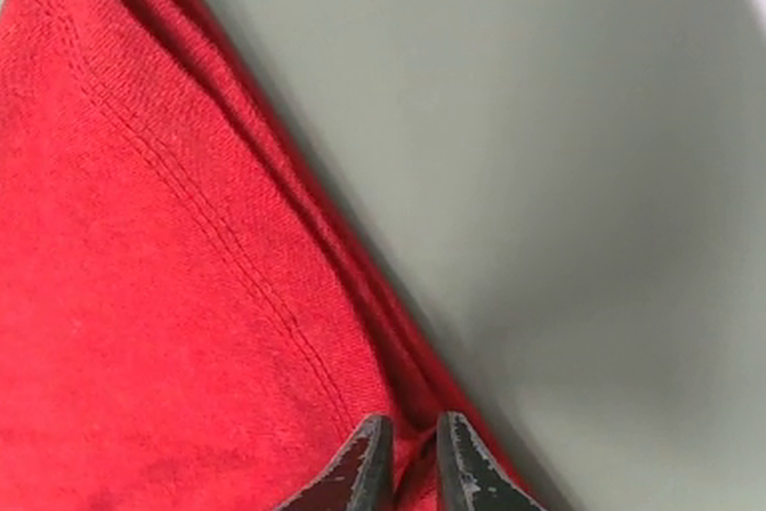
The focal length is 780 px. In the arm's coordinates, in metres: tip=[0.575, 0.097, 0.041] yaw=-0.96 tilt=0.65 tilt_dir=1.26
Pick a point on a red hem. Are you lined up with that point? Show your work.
Red hem: at (210, 192)
Where the gripper would land if lowered vertically: (445, 391)
Error right in the image ≈ -0.052 m
Error up in the image ≈ 0.037 m
Image right, in the arm's axes = (cos(yaw), sin(yaw)) = (cos(-0.96), sin(-0.96)) = (0.574, -0.819)
Image up, in the arm's axes = (-sin(yaw), cos(yaw)) = (0.819, 0.574)
Move = error right * image right + error up * image up = -0.052 * (0.574, -0.819) + 0.037 * (0.819, 0.574) = (0.000, 0.064) m
New position = tip + move = (0.575, 0.097) + (0.000, 0.064) = (0.575, 0.161) m
Distance to move = sqrt(0.000^2 + 0.064^2) = 0.064 m
Lined up (within 0.02 m)? 0.064 >= 0.02, so no
